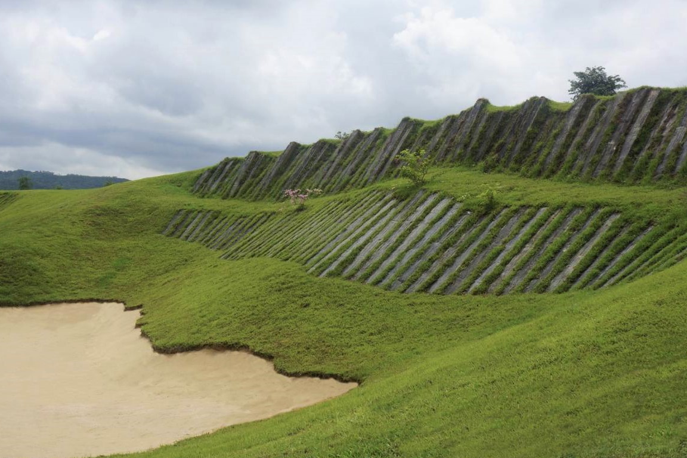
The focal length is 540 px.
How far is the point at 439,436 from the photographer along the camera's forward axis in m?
9.80

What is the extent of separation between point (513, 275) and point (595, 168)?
812cm

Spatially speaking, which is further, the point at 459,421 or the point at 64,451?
the point at 64,451

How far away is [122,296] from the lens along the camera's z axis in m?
30.8

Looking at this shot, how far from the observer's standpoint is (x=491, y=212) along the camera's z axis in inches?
845

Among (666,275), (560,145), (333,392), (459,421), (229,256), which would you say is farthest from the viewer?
(229,256)

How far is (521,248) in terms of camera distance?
18904mm

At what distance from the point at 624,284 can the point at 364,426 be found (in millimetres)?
8719

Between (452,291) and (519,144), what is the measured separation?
467 inches

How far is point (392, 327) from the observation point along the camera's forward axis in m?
17.7

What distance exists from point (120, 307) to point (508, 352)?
23385mm

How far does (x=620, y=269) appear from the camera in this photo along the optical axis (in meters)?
16.0

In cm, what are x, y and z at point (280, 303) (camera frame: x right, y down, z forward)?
(-255, 304, 2166)

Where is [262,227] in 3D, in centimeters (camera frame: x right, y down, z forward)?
(-514, -9, 3409)

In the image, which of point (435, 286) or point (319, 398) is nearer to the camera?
point (319, 398)

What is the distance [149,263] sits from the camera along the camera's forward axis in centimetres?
3528

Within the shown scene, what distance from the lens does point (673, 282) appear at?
12.3m

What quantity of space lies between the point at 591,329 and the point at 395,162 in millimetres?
22560

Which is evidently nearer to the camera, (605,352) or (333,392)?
(605,352)

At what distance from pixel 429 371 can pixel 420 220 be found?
1106 centimetres

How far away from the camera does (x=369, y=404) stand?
12.3m

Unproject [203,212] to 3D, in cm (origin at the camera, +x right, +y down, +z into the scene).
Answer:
(-1060, -123, 4054)

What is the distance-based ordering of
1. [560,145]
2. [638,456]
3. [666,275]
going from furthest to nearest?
[560,145]
[666,275]
[638,456]
